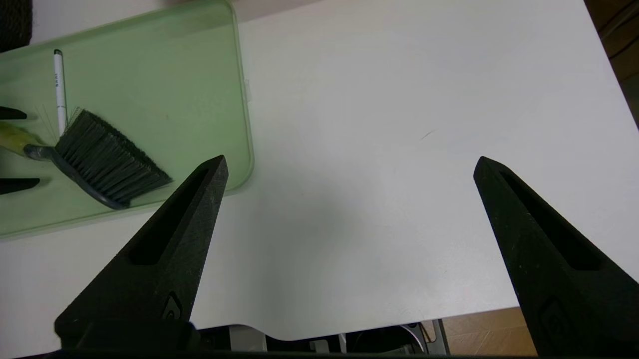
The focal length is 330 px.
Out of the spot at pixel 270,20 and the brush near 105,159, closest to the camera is the brush near 105,159.
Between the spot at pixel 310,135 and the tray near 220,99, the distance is 12.6 cm.
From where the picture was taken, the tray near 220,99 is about 40.3 cm away.
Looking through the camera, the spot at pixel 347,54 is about 39.2 cm away.
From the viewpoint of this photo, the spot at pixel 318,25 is 40.6 cm away.
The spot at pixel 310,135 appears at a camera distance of 37.8 cm.
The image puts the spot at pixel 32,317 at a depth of 38.4 cm.
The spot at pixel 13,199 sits 41.8 cm from the camera.
